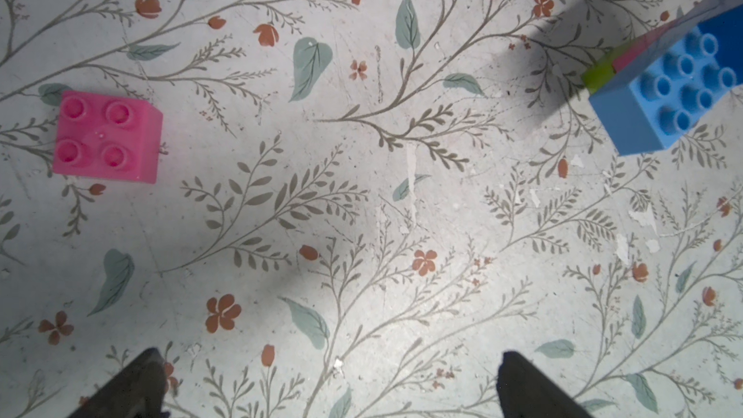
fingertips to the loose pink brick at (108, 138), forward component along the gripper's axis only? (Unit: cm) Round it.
6
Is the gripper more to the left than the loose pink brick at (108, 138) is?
no
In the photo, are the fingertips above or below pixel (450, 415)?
above
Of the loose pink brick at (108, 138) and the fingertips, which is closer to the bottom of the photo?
the fingertips
